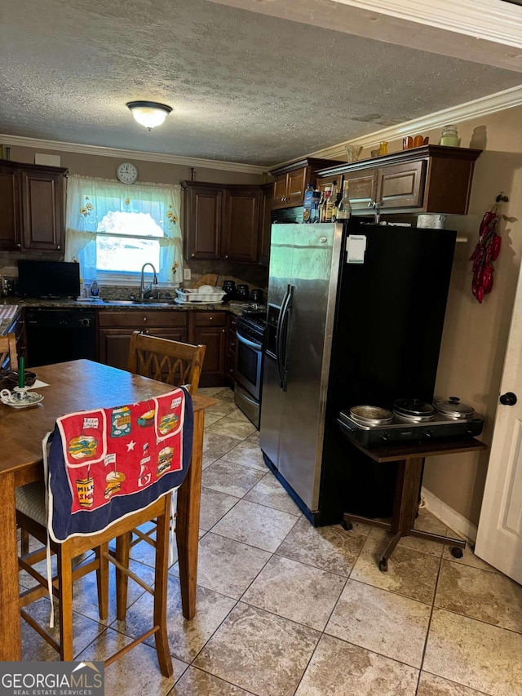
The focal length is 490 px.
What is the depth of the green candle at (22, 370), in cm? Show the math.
Edge pixels: (21, 356), (21, 388)
Physical size ≈ 12.2 cm
Size in the image = 388 - 356 = 32 px
Distance = focal length · physical size / size in the image = 490 · 12.2 / 32 = 186.8 cm
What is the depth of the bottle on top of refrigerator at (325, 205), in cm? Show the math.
Edge pixels: (326, 185), (326, 222)
Physical size ≈ 21.6 cm
Size in the image = 222 - 185 = 37 px
Distance = focal length · physical size / size in the image = 490 · 21.6 / 37 = 286.1 cm
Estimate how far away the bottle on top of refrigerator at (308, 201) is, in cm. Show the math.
Edge pixels: (309, 184), (305, 222)
Physical size ≈ 24.3 cm
Size in the image = √((309 - 305)² + (222 - 184)²) = 38 px
Distance = focal length · physical size / size in the image = 490 · 24.3 / 38 = 313.3 cm
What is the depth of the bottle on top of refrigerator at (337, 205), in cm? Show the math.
Edge pixels: (341, 189), (333, 221)
Physical size ≈ 18.6 cm
Size in the image = √((341 - 333)² + (221 - 189)²) = 33 px
Distance = focal length · physical size / size in the image = 490 · 18.6 / 33 = 276.2 cm
